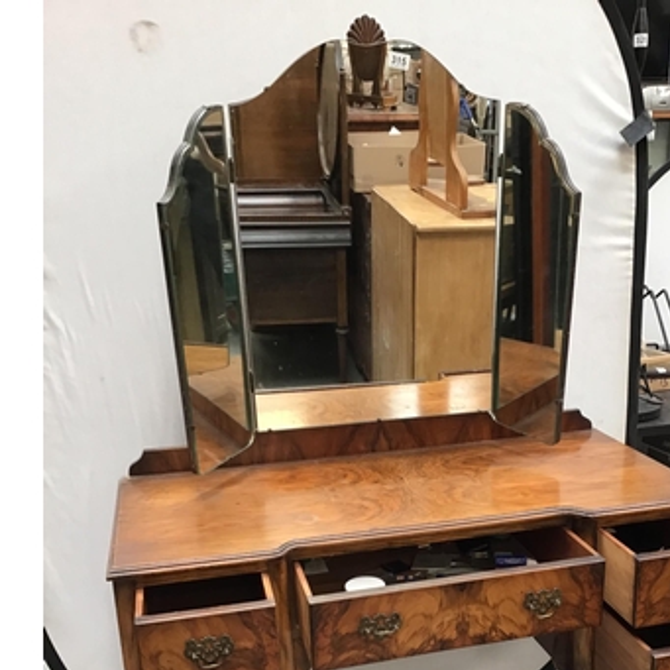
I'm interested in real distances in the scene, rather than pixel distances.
- d(pixel column 207, row 327, pixel column 91, row 311): 0.26 m
- d(the mirror central panel at column 382, row 250, pixel column 136, row 177): 0.48 m
- d(the wooden table top at column 380, row 502, pixel column 405, row 93): 0.78 m
- sensor-to-wooden table top at column 380, row 502 distance: 2.39 m
- the mirror central panel at column 382, row 250 observed depth: 2.56 m
